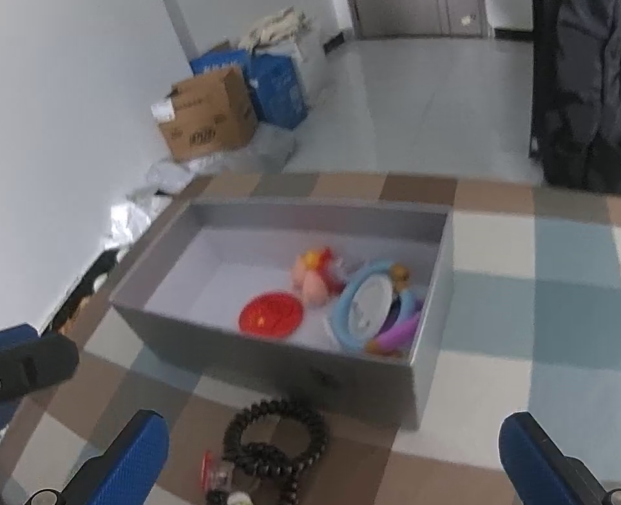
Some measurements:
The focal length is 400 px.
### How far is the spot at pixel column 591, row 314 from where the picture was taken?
Around 7.5 in.

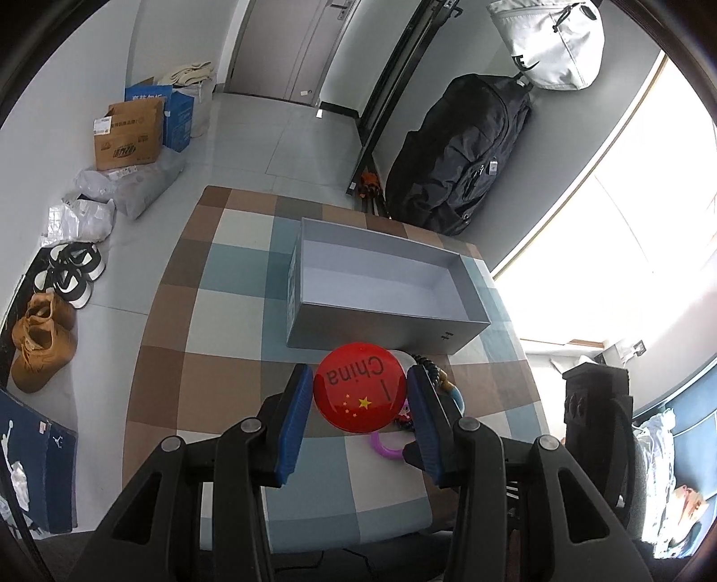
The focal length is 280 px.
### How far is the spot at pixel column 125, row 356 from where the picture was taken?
Around 19.3 in.

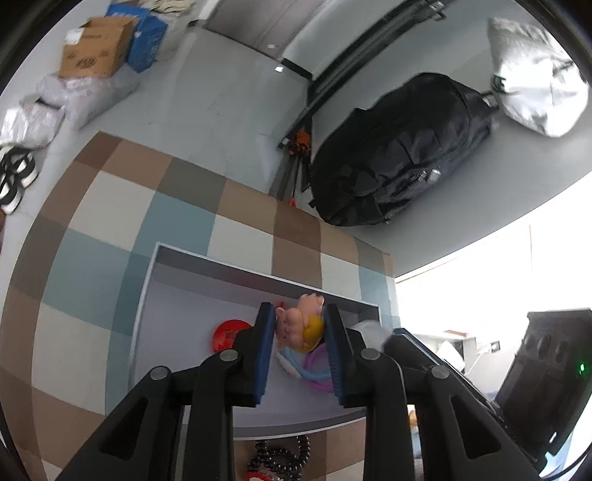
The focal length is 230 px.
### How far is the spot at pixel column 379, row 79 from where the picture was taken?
Around 30.8 in.

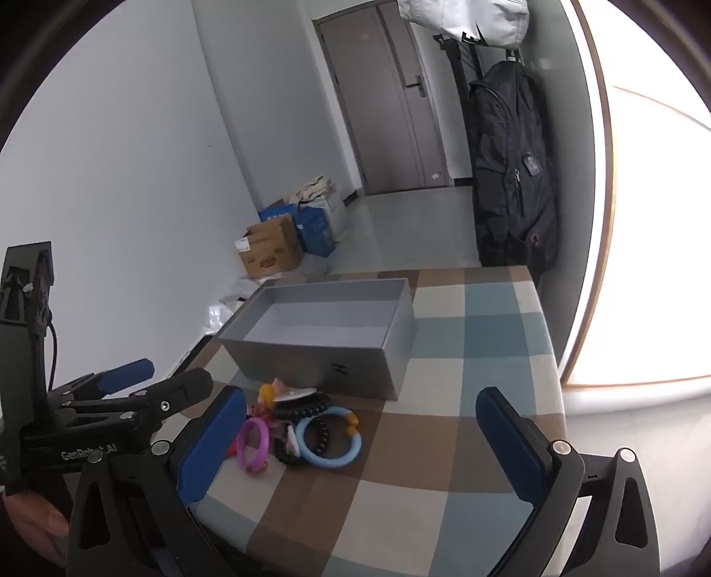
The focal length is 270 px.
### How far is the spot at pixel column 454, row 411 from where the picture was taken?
Around 7.8 in.

